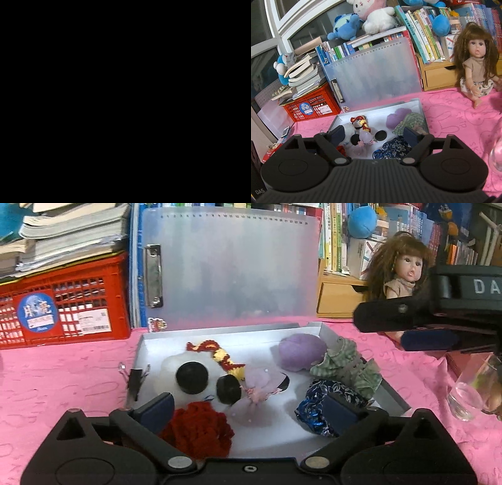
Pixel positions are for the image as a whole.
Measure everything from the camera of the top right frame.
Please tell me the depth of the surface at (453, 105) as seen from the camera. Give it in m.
It's 0.298 m away.

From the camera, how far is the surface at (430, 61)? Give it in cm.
41.4 cm or so.

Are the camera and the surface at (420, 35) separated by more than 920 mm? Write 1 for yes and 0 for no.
0

